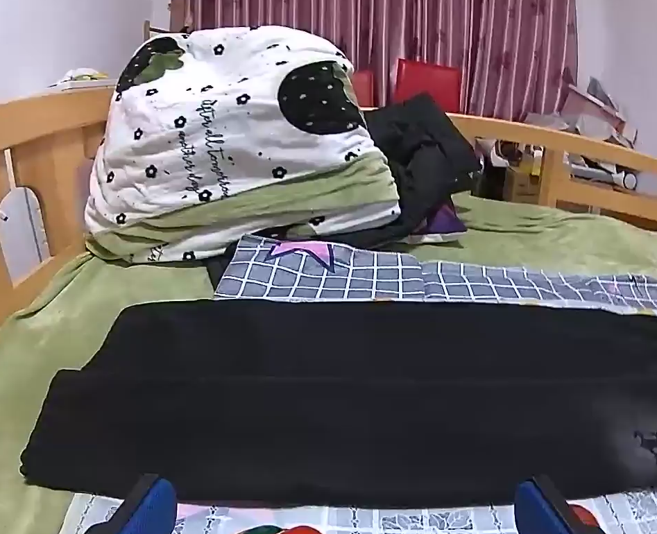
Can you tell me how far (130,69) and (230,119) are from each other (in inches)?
14.38

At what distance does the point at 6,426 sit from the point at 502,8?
9.119 ft

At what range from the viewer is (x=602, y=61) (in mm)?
2076

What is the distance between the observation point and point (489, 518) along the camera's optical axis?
0.295m

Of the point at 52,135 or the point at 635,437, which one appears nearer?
the point at 635,437

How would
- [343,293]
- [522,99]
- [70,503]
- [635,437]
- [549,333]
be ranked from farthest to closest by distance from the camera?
[522,99], [343,293], [549,333], [635,437], [70,503]

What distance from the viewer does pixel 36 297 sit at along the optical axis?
26.58 inches

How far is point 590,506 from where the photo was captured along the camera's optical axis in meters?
0.292

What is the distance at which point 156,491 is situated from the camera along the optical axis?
9.0 centimetres

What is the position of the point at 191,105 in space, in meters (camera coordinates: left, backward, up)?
(0.263, -0.765, 0.326)

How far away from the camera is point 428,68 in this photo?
2133mm

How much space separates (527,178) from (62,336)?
6.169ft

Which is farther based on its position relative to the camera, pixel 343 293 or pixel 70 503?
pixel 343 293

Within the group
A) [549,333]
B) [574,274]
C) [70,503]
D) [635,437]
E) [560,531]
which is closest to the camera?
[560,531]

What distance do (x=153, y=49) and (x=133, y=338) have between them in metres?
0.717

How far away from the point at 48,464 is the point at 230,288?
0.411 meters

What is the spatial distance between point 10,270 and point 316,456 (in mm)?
657

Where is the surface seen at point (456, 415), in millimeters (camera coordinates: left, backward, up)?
(-124, -383, -140)

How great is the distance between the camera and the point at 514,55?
216.4 cm

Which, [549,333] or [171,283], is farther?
[171,283]

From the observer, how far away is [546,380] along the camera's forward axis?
422 millimetres

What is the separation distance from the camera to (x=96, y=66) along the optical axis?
158.2cm

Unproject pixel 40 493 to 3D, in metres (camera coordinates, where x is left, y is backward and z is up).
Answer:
(0.288, -0.303, -0.200)
